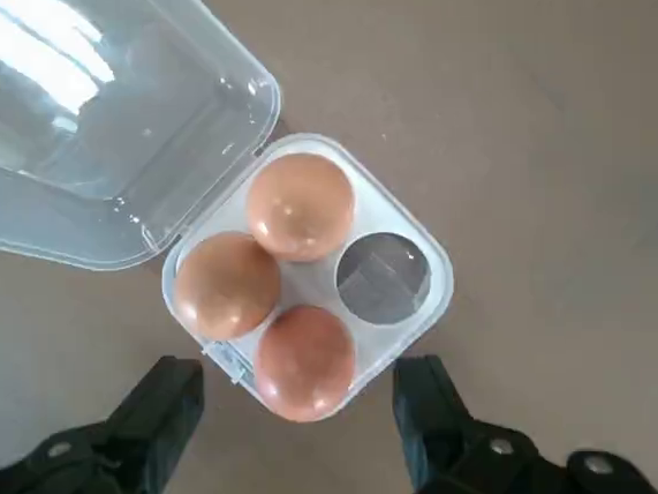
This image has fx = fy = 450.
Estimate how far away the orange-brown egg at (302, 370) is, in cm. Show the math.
Physical span ≈ 4.5 cm
Edges: (285, 417), (325, 310)
Span in the image = √((325 − 285)² + (417 − 310)²) = 114 px
Distance from the camera = focal length × physical span / span in the image = 450 × 4.5 / 114 = 17.8 cm
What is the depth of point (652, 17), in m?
0.208
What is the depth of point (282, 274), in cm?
19.5
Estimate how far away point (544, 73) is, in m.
0.212
